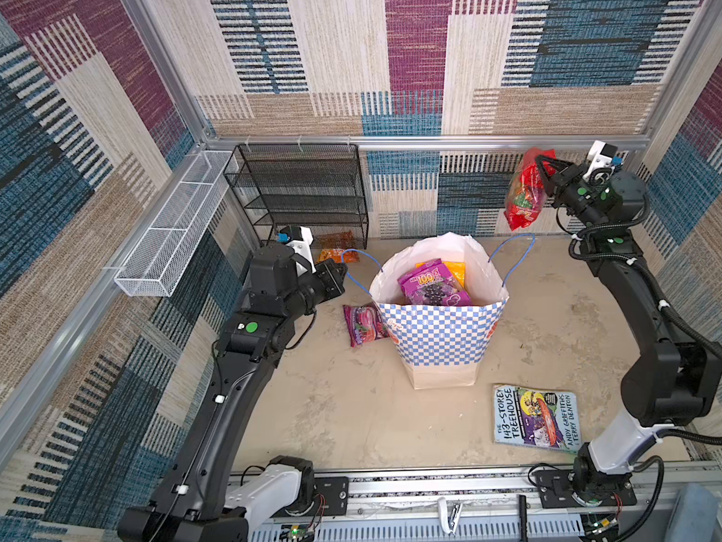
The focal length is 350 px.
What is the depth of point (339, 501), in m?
0.736
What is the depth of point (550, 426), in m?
0.819
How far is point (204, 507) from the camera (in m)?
0.374
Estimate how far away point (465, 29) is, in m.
0.776
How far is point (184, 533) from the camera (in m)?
0.356
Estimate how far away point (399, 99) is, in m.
0.902
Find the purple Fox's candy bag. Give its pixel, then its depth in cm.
(365, 325), 98.0 cm
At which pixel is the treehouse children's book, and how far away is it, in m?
(524, 415), 0.830 m
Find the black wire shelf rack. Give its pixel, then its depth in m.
(319, 188), 1.117 m
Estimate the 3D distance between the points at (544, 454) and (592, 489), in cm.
12.3
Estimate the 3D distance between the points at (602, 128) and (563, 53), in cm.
25.8
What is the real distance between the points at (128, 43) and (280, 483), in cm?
90.5
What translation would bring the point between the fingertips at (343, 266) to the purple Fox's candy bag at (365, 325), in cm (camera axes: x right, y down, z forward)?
0.7, 15.9, 26.6
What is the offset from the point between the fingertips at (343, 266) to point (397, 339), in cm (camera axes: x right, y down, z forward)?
10.5, 16.2, 7.3
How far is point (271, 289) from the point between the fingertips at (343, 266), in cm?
22.7
